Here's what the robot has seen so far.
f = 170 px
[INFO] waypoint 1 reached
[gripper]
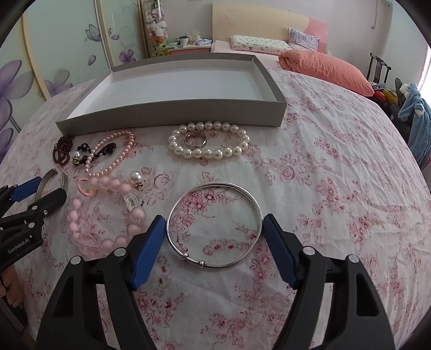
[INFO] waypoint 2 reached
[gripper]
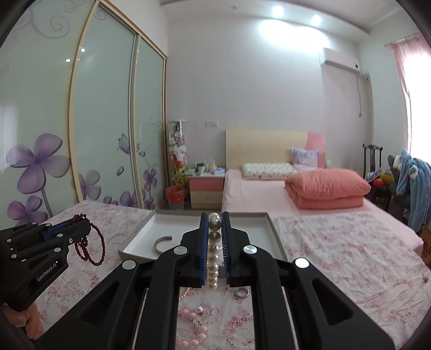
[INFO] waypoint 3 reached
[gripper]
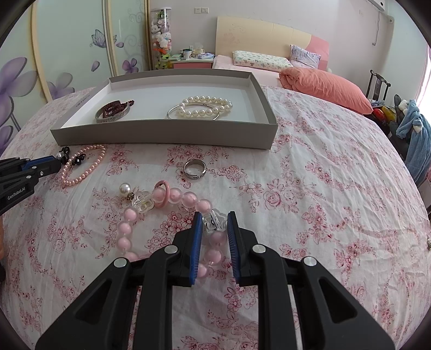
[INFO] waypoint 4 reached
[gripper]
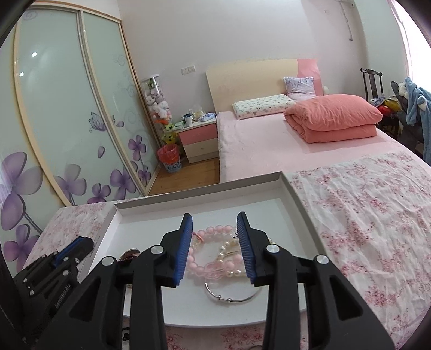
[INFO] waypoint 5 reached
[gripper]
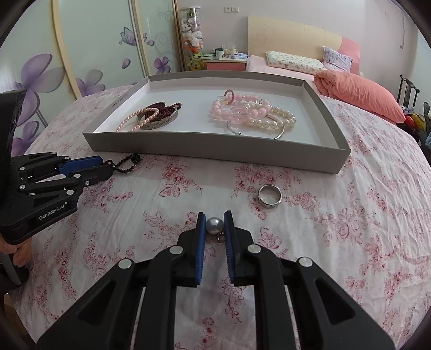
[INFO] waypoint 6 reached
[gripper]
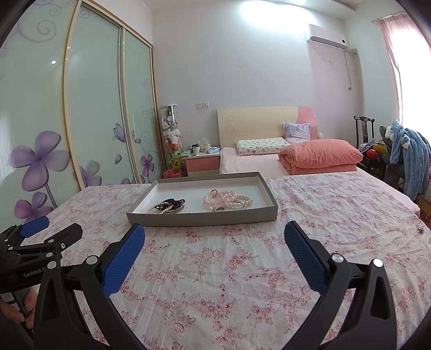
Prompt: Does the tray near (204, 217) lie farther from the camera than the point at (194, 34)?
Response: nope

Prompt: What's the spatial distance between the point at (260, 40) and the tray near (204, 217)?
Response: distance from the point at (260, 40) to the tray near (204, 217) is roughly 2647 mm

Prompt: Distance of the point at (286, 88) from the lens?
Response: The range from the camera to the point at (286, 88) is 2054 mm.

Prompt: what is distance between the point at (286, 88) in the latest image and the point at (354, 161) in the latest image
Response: As the crow flies, the point at (286, 88) in the latest image to the point at (354, 161) in the latest image is 1535 mm.

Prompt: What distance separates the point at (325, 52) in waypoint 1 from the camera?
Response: The point at (325, 52) in waypoint 1 sits 1390 mm from the camera.

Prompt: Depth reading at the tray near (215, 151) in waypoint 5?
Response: Along the camera's viewing axis, the tray near (215, 151) in waypoint 5 is 157 mm out.

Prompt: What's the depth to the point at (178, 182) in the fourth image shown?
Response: The camera is separated from the point at (178, 182) in the fourth image shown by 1784 mm.

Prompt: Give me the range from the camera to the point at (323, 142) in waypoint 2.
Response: The camera sees the point at (323, 142) in waypoint 2 at a depth of 2069 mm.

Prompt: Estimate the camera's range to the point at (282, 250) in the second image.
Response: The camera sees the point at (282, 250) in the second image at a depth of 280 mm.

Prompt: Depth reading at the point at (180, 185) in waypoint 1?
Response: The point at (180, 185) in waypoint 1 appears at a camera distance of 139 mm.

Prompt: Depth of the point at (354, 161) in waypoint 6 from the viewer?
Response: The camera depth at the point at (354, 161) in waypoint 6 is 1043 mm.

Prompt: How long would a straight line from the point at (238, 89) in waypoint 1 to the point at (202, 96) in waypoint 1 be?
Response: The distance of the point at (238, 89) in waypoint 1 from the point at (202, 96) in waypoint 1 is about 59 mm.

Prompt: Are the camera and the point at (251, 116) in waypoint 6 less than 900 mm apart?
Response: nope

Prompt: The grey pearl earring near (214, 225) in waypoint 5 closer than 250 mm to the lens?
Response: yep

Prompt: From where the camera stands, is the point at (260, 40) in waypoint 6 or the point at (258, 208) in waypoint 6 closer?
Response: In the comparison between the point at (260, 40) in waypoint 6 and the point at (258, 208) in waypoint 6, the closer to the camera is the point at (258, 208) in waypoint 6.

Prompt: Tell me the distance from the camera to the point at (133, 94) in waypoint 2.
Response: Seen from the camera, the point at (133, 94) in waypoint 2 lies at a depth of 1409 mm.

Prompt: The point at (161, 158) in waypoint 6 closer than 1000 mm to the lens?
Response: nope

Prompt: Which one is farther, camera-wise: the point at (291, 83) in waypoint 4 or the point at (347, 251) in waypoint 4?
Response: When the point at (291, 83) in waypoint 4 and the point at (347, 251) in waypoint 4 are compared by camera distance, the farther is the point at (291, 83) in waypoint 4.

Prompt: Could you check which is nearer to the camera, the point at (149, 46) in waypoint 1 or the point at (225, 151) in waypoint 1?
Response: Between the point at (149, 46) in waypoint 1 and the point at (225, 151) in waypoint 1, the one closer to the camera is the point at (225, 151) in waypoint 1.

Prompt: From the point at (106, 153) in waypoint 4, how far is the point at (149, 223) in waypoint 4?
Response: Taking depth into account, the point at (106, 153) in waypoint 4 and the point at (149, 223) in waypoint 4 are 1267 mm apart.

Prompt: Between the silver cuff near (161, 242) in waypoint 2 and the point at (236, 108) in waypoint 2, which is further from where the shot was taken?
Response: When the point at (236, 108) in waypoint 2 and the silver cuff near (161, 242) in waypoint 2 are compared by camera distance, the farther is the point at (236, 108) in waypoint 2.

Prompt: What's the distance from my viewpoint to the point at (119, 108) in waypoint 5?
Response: Relative to the camera, the point at (119, 108) in waypoint 5 sits at a depth of 241 mm.

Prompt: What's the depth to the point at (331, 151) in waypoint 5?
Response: The point at (331, 151) in waypoint 5 is at a depth of 126 mm.

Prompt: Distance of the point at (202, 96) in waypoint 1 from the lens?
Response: The range from the camera to the point at (202, 96) in waypoint 1 is 218 mm.

